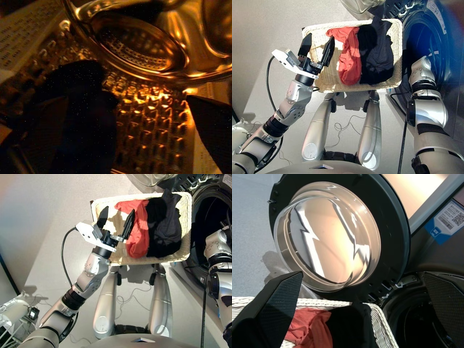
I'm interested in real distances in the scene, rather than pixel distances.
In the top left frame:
The distance from the spot at pixel (218, 148) to the spot at pixel (217, 153) is 3 millimeters.
The spot at pixel (218, 148) is at a depth of 77 millimeters.
The spot at pixel (217, 153) lies at roughly 78 millimeters from the camera.
